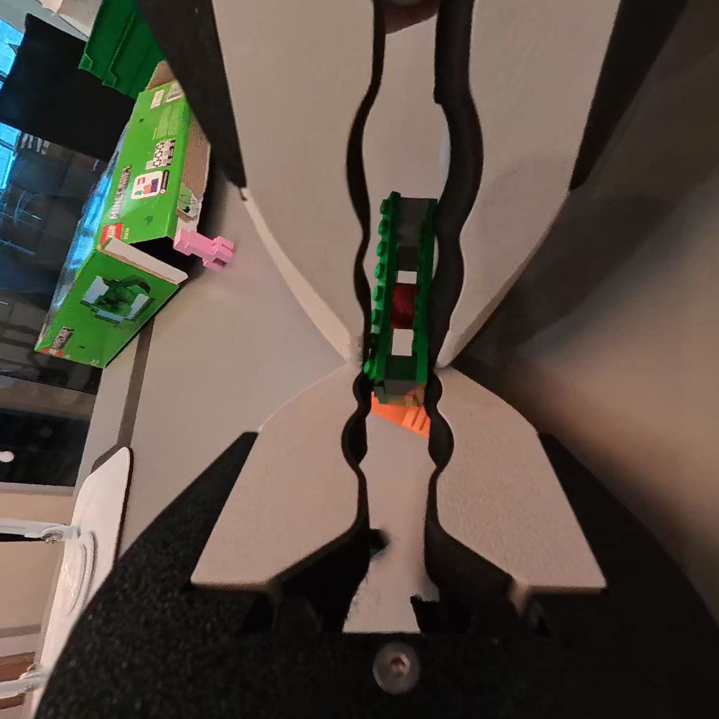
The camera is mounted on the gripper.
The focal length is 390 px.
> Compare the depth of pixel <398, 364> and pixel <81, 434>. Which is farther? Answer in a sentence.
Comparing pixel <81, 434> and pixel <398, 364>, the more distant object is pixel <81, 434>.
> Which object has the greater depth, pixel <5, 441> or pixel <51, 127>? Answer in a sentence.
Ranking pixel <5, 441> and pixel <51, 127> by depth, the farther comes out as pixel <5, 441>.
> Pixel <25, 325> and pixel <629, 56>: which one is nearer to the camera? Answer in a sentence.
Comparing pixel <25, 325> and pixel <629, 56>, the smaller distance from the camera belongs to pixel <629, 56>.
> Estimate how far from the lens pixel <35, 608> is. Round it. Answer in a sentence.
Pixel <35, 608> lies at roughly 2.9 meters from the camera.
